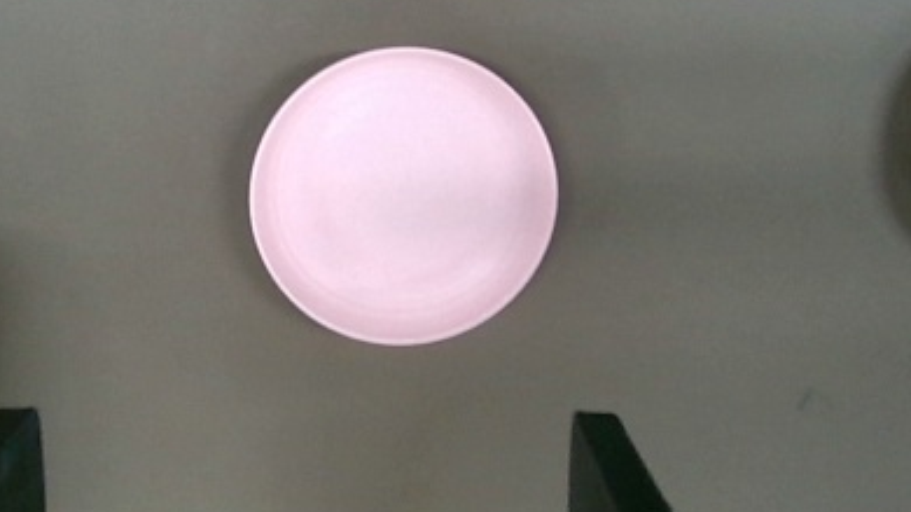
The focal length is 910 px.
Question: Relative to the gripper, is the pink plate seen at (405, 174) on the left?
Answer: no

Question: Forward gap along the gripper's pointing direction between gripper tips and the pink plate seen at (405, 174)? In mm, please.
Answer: ~438 millimeters

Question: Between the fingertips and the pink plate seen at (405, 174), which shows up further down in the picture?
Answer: the fingertips

